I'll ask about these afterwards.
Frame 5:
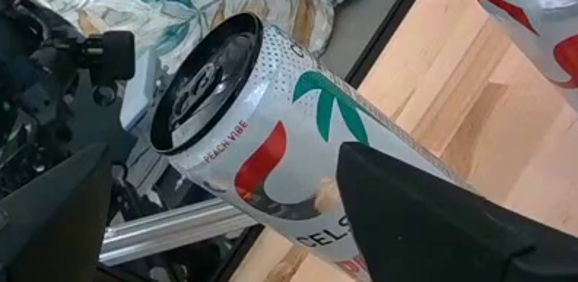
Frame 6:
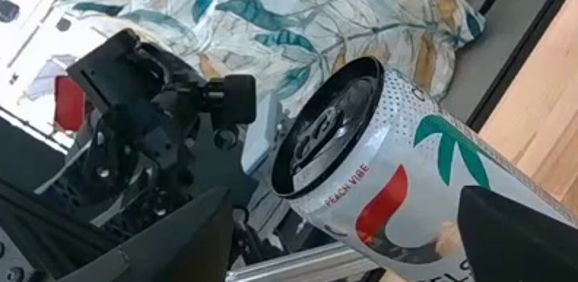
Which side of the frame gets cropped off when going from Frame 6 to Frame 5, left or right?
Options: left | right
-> left
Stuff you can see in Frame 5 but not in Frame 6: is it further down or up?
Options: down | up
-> down
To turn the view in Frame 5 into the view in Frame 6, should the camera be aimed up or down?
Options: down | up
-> up
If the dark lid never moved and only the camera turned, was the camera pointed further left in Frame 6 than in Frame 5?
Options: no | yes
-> yes
